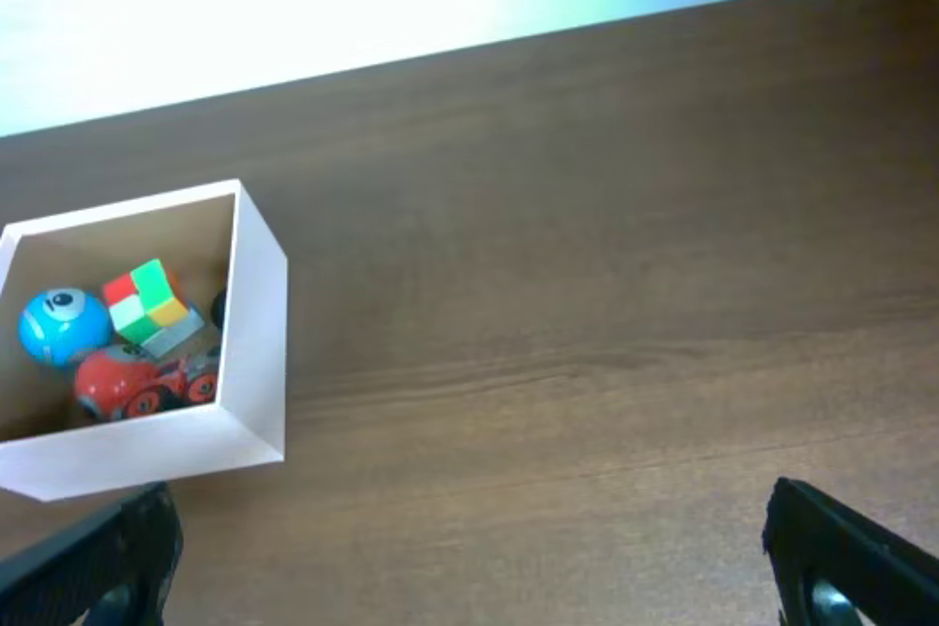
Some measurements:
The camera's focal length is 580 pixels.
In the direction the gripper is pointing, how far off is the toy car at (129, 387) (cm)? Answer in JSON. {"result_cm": 27.7}
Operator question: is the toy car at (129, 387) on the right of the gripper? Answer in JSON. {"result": false}
